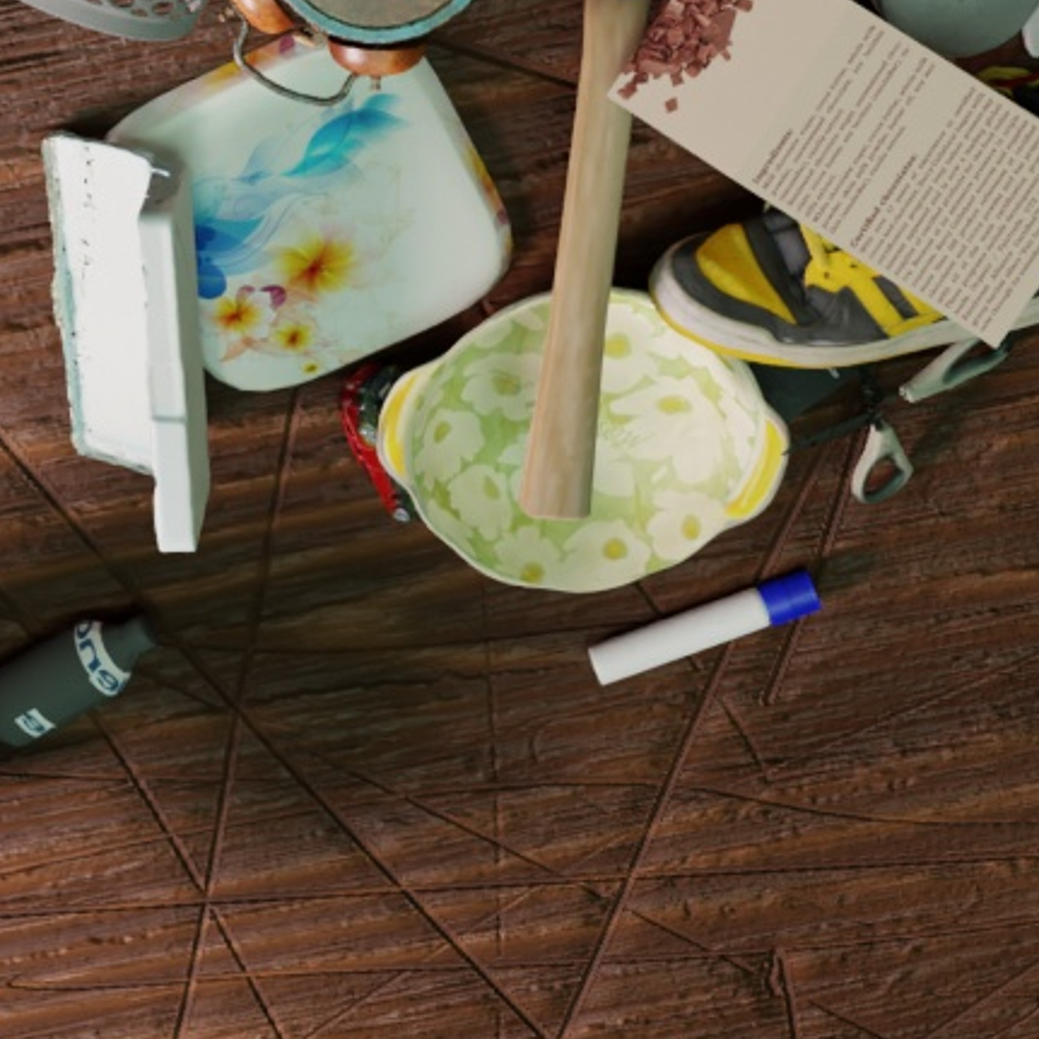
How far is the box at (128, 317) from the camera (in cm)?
112.1
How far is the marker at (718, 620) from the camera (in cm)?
127.6
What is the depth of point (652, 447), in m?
1.15
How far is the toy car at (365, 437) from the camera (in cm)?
119.4
